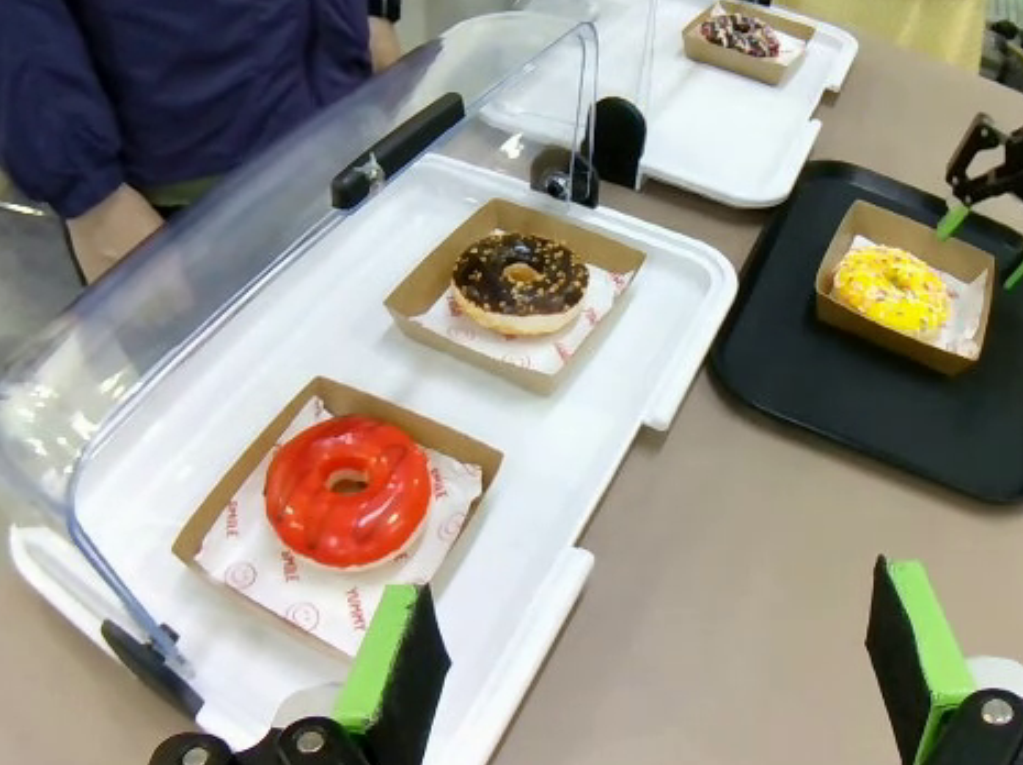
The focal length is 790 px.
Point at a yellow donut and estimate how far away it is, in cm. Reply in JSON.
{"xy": [889, 284], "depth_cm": 59.6}
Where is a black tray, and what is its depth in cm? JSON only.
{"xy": [977, 431], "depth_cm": 53.0}
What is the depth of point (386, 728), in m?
0.106
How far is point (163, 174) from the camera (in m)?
0.576
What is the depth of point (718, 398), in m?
0.528
